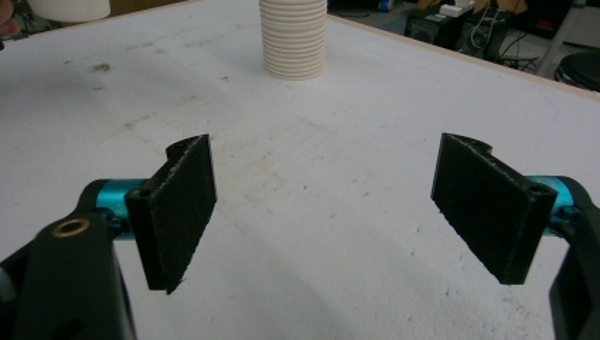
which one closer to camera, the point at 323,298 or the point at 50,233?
point at 50,233
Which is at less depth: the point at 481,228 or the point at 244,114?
point at 481,228
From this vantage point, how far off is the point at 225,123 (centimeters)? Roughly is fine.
28
